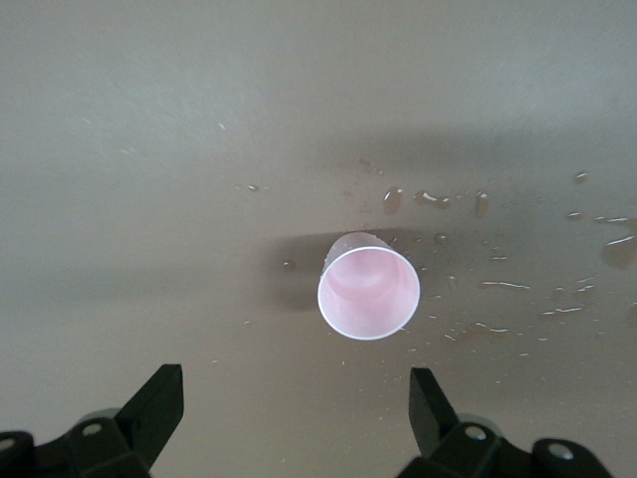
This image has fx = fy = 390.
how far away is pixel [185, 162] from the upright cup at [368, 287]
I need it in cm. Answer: Looks like 20 centimetres.
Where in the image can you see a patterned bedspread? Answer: I can't spot any patterned bedspread.
